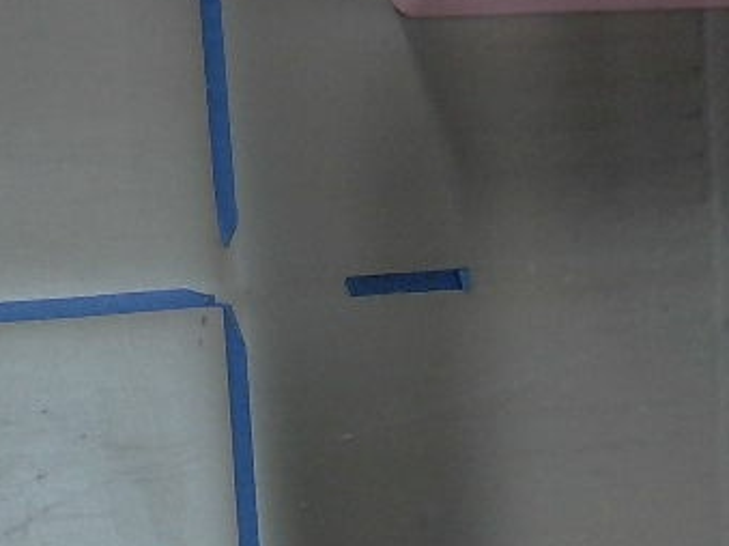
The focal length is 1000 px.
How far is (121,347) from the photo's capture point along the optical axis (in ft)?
1.56

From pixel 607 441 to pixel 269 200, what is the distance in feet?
0.67

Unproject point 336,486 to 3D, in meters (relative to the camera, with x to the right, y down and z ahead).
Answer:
(-0.014, 0.106, 0.493)

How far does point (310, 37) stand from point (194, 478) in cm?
22.2

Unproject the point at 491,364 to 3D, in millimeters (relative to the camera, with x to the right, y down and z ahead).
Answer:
(62, 45, 498)

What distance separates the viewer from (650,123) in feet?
1.64

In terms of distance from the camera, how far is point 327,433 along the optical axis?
491 mm

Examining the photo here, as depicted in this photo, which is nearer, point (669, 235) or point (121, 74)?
point (121, 74)

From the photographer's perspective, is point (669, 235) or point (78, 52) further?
point (669, 235)

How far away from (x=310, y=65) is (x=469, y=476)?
21.6cm

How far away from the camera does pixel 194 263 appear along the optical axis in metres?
0.48

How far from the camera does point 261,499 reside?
0.49m

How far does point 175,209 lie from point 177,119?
0.04m

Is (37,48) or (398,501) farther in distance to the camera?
(398,501)

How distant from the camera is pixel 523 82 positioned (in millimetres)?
493

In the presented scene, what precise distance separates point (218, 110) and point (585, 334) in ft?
0.69

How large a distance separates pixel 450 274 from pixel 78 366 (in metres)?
0.19

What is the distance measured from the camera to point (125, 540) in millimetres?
482

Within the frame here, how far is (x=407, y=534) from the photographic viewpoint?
1.635ft

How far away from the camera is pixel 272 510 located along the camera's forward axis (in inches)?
19.29

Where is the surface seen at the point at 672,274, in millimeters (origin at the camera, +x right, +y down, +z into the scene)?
(149, 1, 506)
